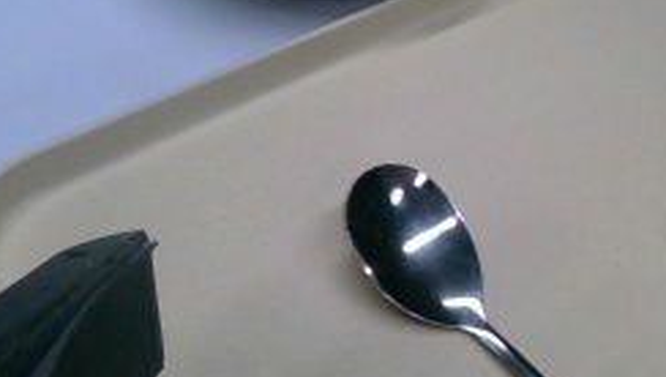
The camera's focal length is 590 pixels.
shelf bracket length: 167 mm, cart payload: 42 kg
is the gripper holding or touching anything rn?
No, the visible finger doesn't appear to be holding anything.

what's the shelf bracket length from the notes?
167 mm

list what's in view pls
metal spoon, beige tray, dark gripper finger, part of a dark object at the top edge

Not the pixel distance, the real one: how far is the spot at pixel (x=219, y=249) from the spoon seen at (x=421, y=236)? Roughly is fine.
0.06 m

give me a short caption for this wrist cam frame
A shiny metal spoon lies on a beige tray with a dark gripper finger at the lower left.

